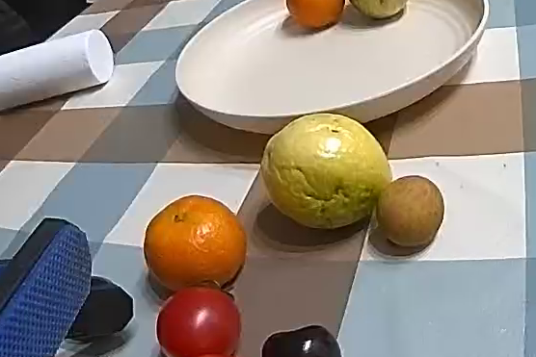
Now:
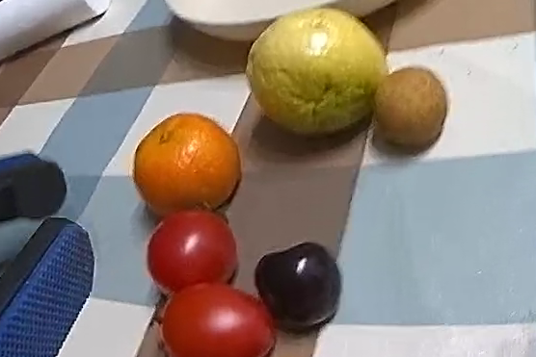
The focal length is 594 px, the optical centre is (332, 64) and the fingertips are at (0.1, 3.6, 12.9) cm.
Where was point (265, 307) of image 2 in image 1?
out of view
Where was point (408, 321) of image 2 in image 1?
out of view
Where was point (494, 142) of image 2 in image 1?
[482, 249]
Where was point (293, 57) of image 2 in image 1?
[309, 158]
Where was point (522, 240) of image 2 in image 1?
[503, 337]
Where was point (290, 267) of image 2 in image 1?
[297, 347]
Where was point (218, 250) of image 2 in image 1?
[225, 325]
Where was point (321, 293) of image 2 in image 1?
out of view
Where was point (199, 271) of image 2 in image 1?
[208, 344]
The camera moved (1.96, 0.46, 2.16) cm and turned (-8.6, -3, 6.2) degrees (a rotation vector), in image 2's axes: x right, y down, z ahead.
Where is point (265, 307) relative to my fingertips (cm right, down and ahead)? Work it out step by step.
Same point in image 1: out of view, so can't triangulate
Depth by eye ≈ 17.0 cm
Right of the camera ≈ -2.0 cm
Down from the camera ≈ 7.5 cm
From the fingertips = (right, down, depth) - fingertips = (-2.0, 7.5, 17.0) - (0.1, 3.6, 12.9) = (-2.1, 3.9, 4.1) cm
Between the fingers? no
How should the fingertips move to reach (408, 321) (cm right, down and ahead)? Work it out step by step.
Same point in image 1: out of view, so can't triangulate
Depth by eye ≈ 16.4 cm
Right of the camera ≈ 2.3 cm
Down from the camera ≈ 7.7 cm
From the fingertips = (right, down, depth) - fingertips = (2.3, 7.7, 16.4) - (0.1, 3.6, 12.9) = (2.2, 4.1, 3.5) cm
Between the fingers? no
